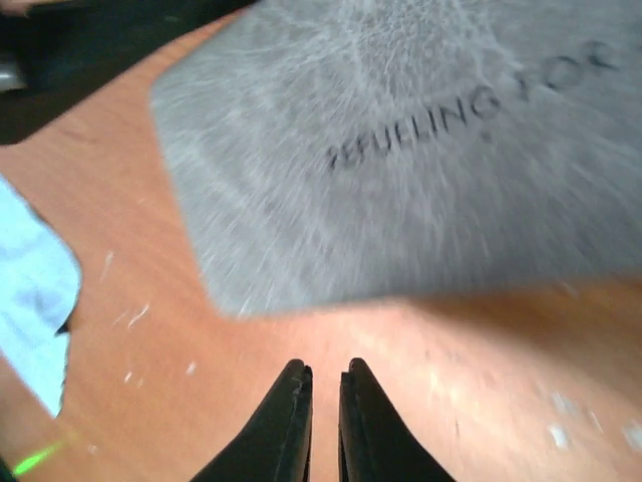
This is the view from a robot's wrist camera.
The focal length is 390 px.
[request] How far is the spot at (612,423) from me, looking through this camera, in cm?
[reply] Depth: 9.1 centimetres.
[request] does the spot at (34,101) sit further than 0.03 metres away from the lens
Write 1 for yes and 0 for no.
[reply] 1
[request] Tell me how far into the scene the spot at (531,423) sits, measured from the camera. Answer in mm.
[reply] Maybe 101 millimetres.
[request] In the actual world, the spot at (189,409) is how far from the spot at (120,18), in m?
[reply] It's about 0.159 metres.
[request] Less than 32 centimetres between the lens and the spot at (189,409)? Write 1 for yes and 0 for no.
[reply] 1
